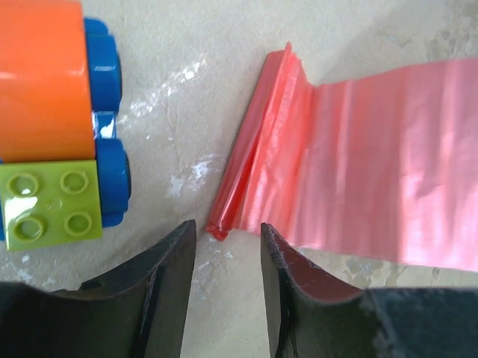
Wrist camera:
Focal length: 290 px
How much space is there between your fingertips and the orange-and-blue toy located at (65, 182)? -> 0.07 metres
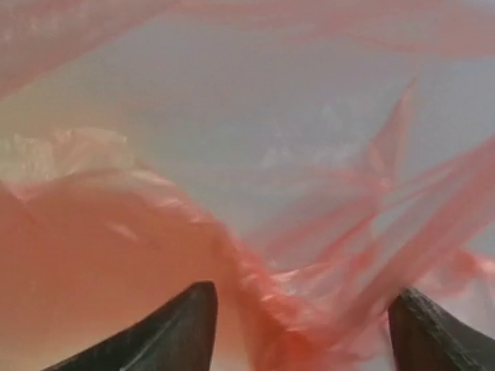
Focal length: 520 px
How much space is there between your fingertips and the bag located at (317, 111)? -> 0.05 metres
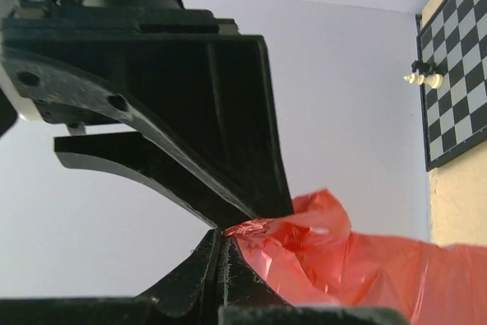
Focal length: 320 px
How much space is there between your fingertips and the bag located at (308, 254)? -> 0.05 metres
